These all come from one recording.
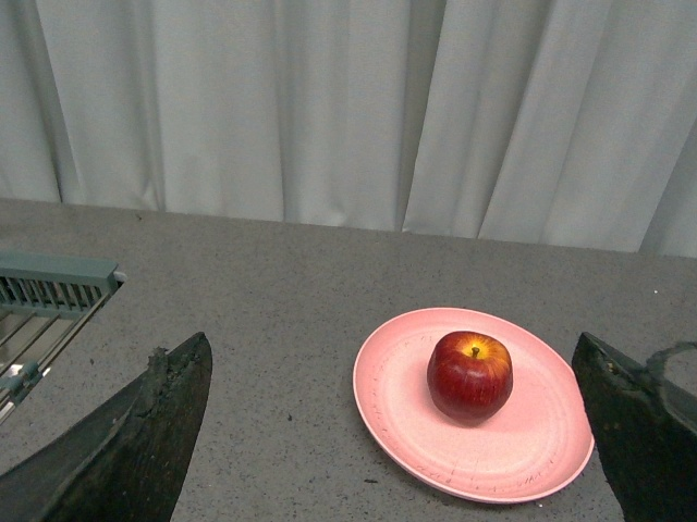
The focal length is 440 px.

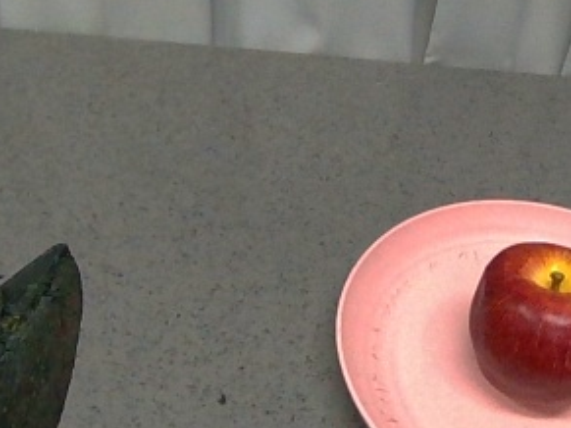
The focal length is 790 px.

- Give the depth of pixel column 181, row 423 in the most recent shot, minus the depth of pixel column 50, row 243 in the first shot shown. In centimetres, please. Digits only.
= -24.9
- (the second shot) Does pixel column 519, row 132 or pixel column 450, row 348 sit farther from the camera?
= pixel column 519, row 132
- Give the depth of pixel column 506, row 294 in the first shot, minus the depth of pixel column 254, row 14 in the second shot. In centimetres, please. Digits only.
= -13.0
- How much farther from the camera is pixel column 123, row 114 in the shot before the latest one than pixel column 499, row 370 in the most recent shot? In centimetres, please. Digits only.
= 29.2
